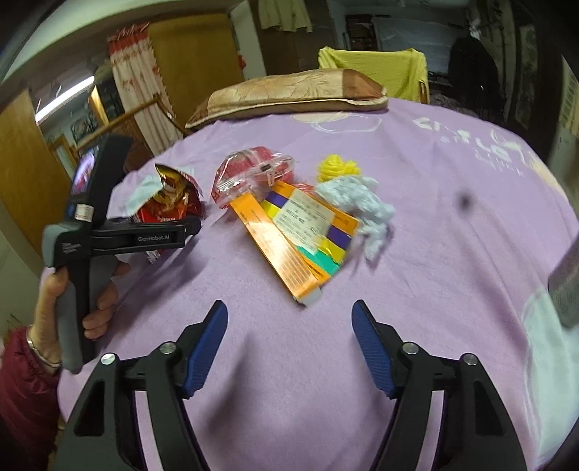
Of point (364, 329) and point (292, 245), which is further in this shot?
point (292, 245)

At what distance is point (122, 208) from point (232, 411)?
40.2 centimetres

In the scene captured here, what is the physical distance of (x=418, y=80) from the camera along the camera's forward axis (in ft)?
2.36

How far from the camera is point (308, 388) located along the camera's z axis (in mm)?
114

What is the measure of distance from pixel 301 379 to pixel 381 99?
570 millimetres

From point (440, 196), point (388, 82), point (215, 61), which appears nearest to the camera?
point (440, 196)

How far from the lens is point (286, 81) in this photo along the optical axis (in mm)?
488

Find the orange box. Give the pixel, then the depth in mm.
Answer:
(277,249), 166 mm

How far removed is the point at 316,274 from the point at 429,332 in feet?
0.30

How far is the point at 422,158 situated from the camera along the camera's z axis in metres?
0.26

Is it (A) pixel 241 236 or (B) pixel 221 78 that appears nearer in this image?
(A) pixel 241 236

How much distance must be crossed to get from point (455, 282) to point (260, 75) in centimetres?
270.5

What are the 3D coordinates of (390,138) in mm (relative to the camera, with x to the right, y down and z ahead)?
(170, -185, 319)

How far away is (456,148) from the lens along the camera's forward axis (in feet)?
0.91

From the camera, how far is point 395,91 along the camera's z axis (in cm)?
85.8

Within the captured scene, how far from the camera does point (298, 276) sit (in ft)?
0.51

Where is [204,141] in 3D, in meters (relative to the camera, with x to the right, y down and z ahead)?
(-0.209, -0.256, 0.470)

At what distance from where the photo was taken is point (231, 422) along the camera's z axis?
0.10 metres
